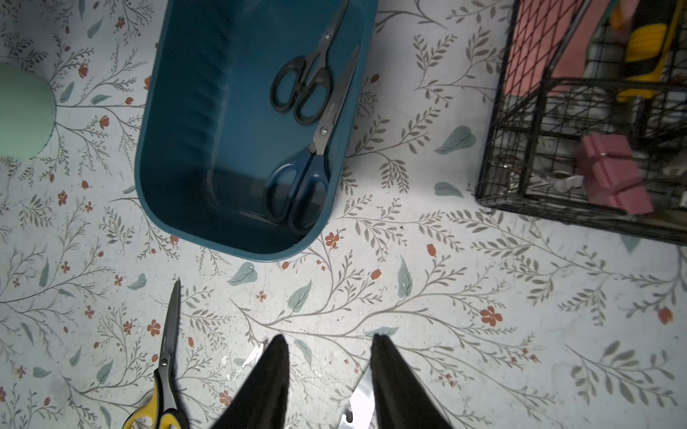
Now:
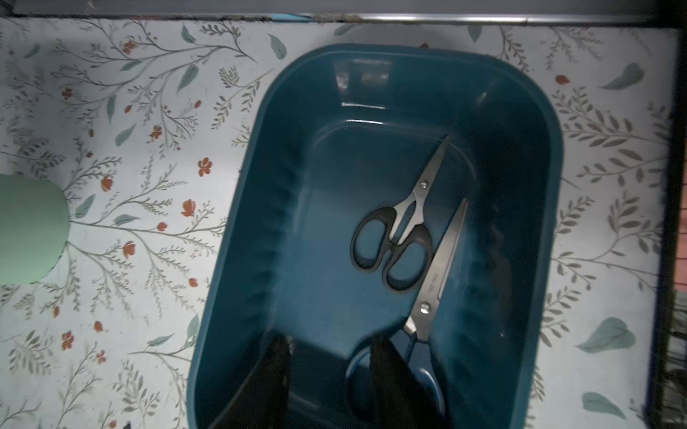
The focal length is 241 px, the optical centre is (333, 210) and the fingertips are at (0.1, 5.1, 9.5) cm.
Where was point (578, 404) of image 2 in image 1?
[431, 191]
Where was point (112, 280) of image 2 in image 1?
[93, 148]
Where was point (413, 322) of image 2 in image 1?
[314, 142]
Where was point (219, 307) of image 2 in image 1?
[152, 130]
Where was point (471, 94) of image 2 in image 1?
out of view
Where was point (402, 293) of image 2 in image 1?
[307, 123]
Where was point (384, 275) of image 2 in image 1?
[296, 113]
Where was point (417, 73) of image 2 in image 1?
out of view
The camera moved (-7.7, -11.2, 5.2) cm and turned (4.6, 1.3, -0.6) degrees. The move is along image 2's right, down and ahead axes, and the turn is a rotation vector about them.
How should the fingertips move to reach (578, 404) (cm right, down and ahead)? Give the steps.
Match in image 1: (431, 191)
Lens distortion: small, but non-square pixels can throw off triangulation
Depth ≈ 15.4 cm
Right of the camera ≈ 15.7 cm
Down from the camera ≈ 11.5 cm
From the fingertips = (right, down, depth) − fingertips = (15.7, 11.5, 15.4) − (0.1, 5.1, 9.5) = (15.6, 6.4, 5.9) cm
Is that point where the fingertips would close? no
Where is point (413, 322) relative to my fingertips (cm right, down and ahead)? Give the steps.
Match in image 1: (314, 142)
Lens distortion: small, but non-square pixels can throw off triangulation
Depth ≈ 17.2 cm
Right of the camera ≈ 5.7 cm
Down from the camera ≈ 7.4 cm
From the fingertips = (right, down, depth) − fingertips = (5.7, 7.4, 17.2) − (0.1, 5.1, 9.5) = (5.6, 2.3, 7.7) cm
Is that point where the fingertips would close? no
